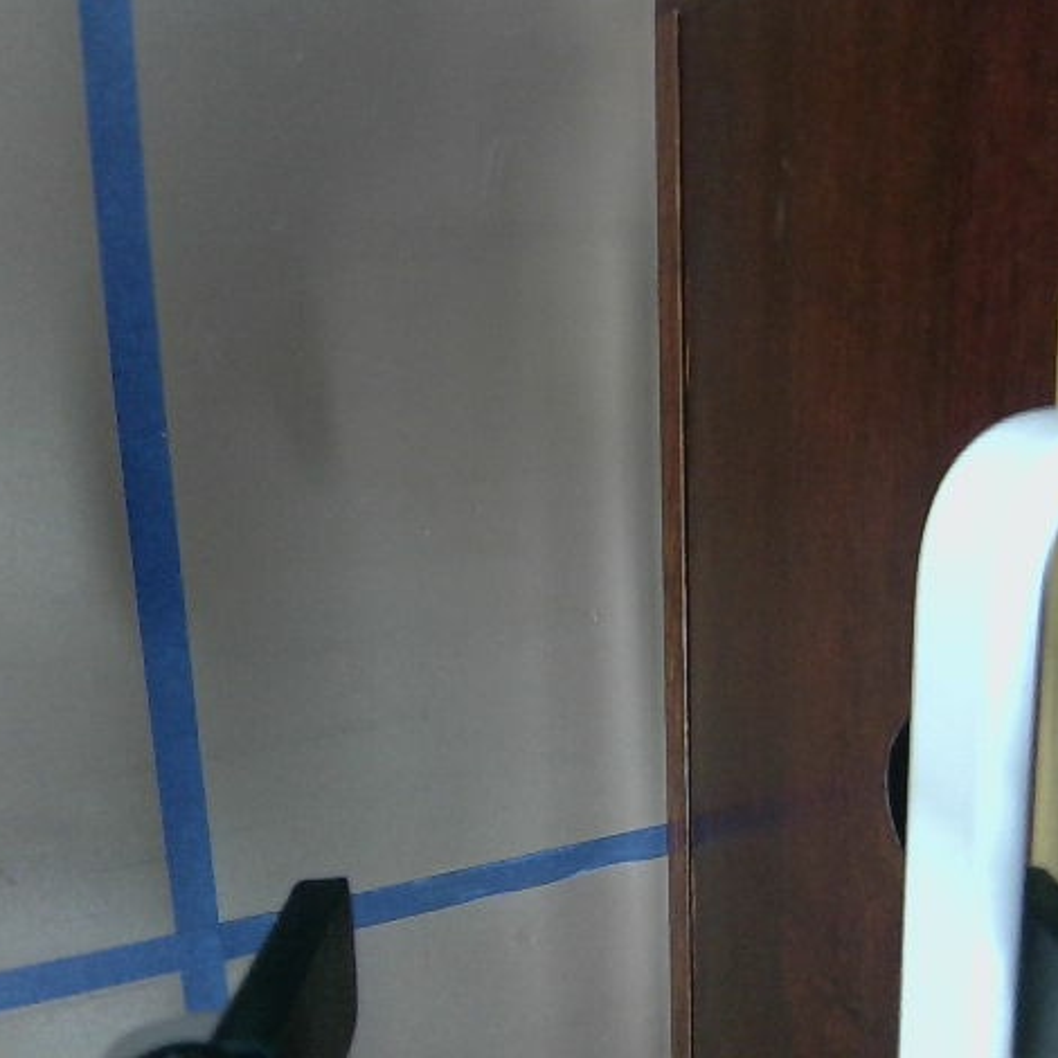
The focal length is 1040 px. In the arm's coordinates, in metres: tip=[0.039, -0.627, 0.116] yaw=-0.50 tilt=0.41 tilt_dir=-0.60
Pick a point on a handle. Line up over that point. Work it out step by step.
Handle: at (1014, 485)
Spot straight below the gripper: (453, 685)
Gap right in the picture ≈ 0.023 m
Gap up in the picture ≈ 0.066 m
Picture right, in the arm's axes = (cos(yaw), sin(yaw)) = (cos(-0.50), sin(-0.50)) = (0.878, -0.479)
Picture up, in the arm's axes = (-sin(yaw), cos(yaw)) = (0.479, 0.878)
Move = gap right × picture right + gap up × picture up = 0.023 × (0.878, -0.479) + 0.066 × (0.479, 0.878) = (0.052, 0.047) m
New position = tip + move = (0.039, -0.627) + (0.052, 0.047) = (0.091, -0.580) m
Length of the move = √(0.052² + 0.047²) = 0.070 m
Lined up before moving (within 0.02 m)? 0.070 ≥ 0.02, so no
